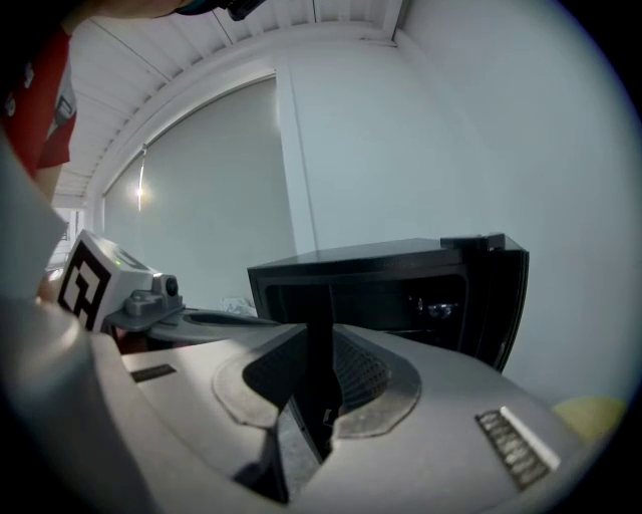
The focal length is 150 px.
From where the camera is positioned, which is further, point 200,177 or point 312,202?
point 200,177

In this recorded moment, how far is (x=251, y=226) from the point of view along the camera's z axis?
38.56 inches

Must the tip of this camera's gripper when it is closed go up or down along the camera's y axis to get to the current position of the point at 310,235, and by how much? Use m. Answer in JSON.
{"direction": "up", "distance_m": 0.132}

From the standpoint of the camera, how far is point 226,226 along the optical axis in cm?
98.9

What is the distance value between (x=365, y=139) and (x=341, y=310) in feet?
2.609

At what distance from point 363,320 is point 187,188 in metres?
1.575

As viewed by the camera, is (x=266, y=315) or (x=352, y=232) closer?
(x=266, y=315)

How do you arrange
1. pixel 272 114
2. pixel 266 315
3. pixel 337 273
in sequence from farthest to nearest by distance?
pixel 272 114
pixel 266 315
pixel 337 273

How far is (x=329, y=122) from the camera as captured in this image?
63.7 centimetres

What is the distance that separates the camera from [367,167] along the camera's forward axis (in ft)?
2.122

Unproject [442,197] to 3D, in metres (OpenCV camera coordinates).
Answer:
(0.627, -0.283, 0.629)

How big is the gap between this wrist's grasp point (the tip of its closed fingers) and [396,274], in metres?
0.127

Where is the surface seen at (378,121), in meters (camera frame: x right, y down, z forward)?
(0.304, -0.682, 0.620)

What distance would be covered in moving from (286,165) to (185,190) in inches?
40.92

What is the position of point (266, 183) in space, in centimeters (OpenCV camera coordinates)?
(-36.4, -46.7, 94.1)

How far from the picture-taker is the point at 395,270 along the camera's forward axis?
17.8cm

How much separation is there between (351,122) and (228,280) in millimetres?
1284

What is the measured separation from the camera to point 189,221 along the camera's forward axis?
100.8 cm

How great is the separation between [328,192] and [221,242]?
33.95 inches

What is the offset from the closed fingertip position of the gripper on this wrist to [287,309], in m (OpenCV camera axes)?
(-0.062, 0.066, 0.195)

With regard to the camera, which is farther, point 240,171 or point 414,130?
point 240,171

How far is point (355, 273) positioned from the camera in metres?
0.196

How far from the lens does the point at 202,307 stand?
1.086 meters

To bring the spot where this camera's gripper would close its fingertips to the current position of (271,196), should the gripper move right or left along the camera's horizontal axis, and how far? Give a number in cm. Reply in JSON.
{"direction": "left", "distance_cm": 31.8}

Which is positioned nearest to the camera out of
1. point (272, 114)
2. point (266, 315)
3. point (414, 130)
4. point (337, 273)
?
point (337, 273)

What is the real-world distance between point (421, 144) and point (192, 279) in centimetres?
187.6

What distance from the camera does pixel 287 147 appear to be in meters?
0.660
